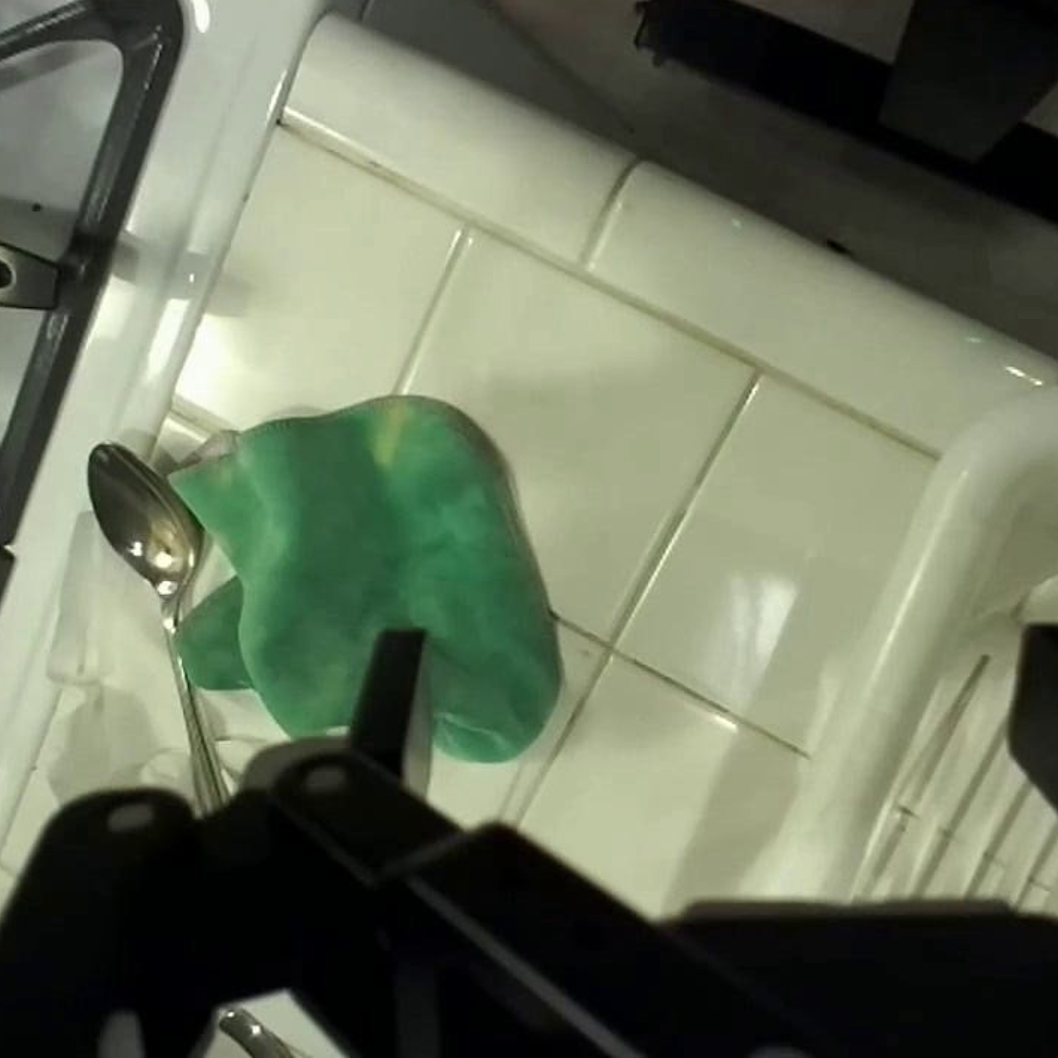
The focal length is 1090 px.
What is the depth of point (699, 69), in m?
1.122
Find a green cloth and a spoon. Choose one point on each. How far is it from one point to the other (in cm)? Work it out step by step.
Green cloth: at (400, 566), depth ≈ 39.4 cm
Spoon: at (145, 523), depth ≈ 40.3 cm
Gap in the image plane ≈ 9.6 cm
Depth gap = 40.3 − 39.4 = 0.9 cm
Distance = √(gap in the image plane² + depth gap²) = √(9.6² + 0.9²) = 9.6 cm
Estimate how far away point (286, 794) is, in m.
0.113
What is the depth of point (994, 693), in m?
0.358
